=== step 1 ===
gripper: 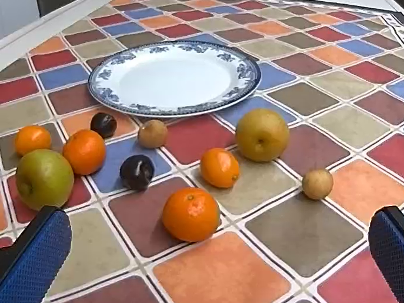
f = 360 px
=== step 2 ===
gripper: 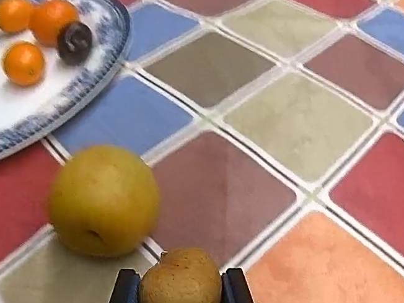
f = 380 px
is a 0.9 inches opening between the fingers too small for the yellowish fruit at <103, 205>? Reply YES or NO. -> YES.
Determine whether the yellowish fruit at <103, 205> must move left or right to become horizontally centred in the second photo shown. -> right
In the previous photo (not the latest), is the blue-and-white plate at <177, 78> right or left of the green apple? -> right
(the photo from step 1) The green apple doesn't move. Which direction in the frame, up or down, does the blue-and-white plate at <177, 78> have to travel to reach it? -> down
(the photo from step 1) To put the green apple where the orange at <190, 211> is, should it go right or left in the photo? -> right
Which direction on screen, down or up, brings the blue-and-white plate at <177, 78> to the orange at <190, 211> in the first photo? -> down
